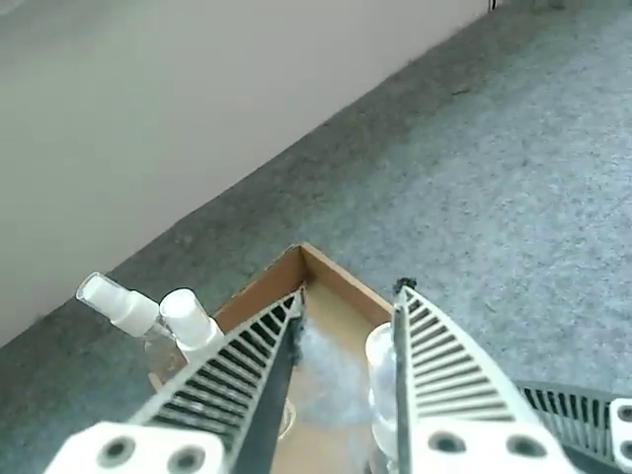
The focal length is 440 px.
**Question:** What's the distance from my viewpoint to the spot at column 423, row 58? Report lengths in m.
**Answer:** ~0.513 meters

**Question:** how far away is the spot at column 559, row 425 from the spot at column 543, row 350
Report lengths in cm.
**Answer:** ~16.6 centimeters

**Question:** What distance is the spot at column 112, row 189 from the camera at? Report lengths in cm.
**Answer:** ~41.6 centimeters

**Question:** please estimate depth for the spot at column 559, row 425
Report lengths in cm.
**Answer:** ~14.1 centimeters

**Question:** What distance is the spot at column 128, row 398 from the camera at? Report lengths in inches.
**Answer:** ~13.7 inches

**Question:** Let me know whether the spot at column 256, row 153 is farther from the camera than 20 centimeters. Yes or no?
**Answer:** Yes

